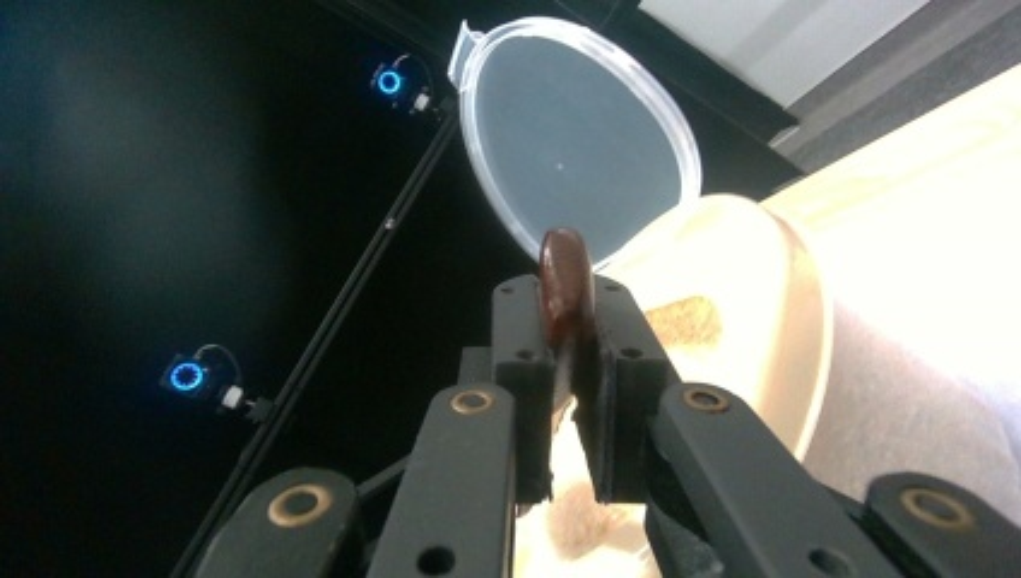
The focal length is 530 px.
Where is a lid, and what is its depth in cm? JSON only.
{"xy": [579, 140], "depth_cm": 24.6}
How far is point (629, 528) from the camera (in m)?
0.18
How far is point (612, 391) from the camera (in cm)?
7.8
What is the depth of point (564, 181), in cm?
27.6
